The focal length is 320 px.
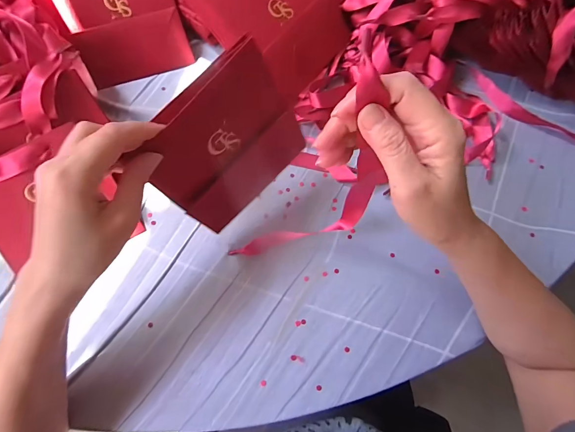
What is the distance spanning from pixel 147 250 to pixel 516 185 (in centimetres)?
43.5

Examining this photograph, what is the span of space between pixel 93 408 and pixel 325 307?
0.25 metres

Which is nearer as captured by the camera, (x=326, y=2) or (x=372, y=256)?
(x=372, y=256)

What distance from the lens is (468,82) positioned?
42.5 centimetres

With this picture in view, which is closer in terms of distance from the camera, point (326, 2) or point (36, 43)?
point (36, 43)

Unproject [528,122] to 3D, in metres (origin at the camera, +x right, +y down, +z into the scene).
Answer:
(0.303, -0.118, 0.407)

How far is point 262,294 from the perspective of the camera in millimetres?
340

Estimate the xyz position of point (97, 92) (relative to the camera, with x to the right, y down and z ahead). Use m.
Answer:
(-0.264, -0.171, 0.425)

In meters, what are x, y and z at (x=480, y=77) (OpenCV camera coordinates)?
(0.253, -0.182, 0.420)

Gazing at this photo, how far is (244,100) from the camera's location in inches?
10.41

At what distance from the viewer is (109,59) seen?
1.346 ft

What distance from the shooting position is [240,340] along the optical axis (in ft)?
1.07

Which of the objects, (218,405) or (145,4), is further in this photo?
(145,4)

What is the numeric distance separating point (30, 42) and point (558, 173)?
0.59 m

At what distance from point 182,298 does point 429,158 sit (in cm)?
27.6

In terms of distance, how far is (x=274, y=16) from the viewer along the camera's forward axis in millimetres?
375

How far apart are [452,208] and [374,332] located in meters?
0.18

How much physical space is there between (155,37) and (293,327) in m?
0.41

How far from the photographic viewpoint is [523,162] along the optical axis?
1.286 feet

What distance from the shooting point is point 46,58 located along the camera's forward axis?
1.016 feet

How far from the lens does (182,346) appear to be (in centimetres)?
32.5
